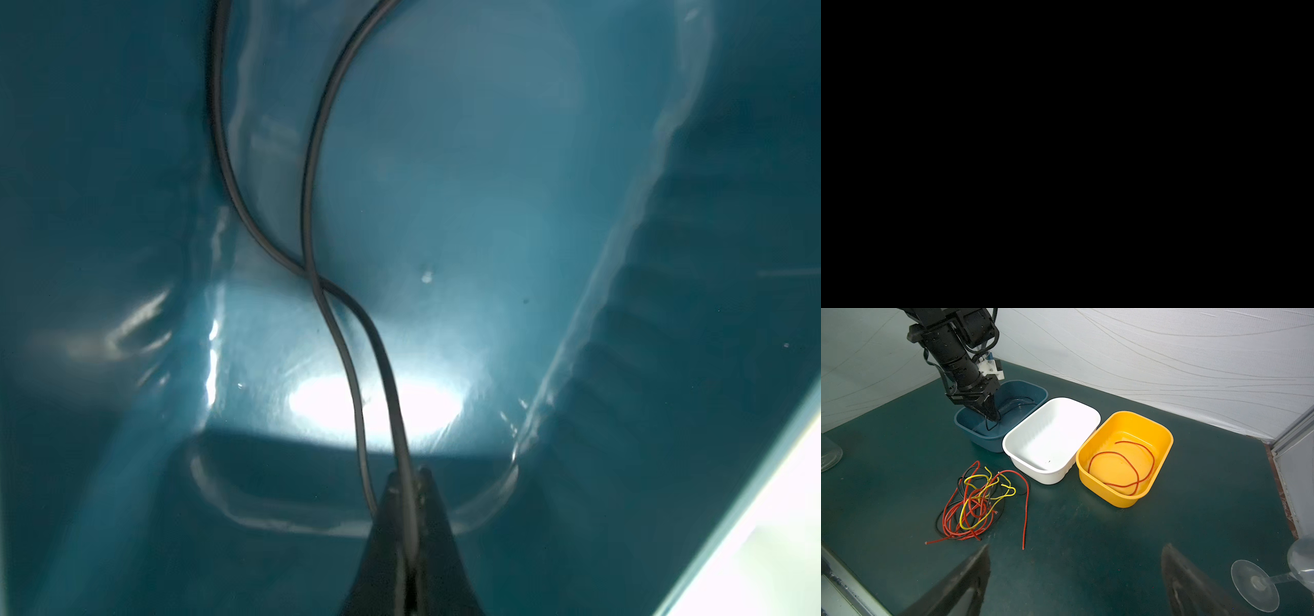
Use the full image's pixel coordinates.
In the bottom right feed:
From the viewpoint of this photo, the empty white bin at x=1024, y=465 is 35.5 cm away.
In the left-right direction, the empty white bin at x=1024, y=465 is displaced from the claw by 10.2 cm left.
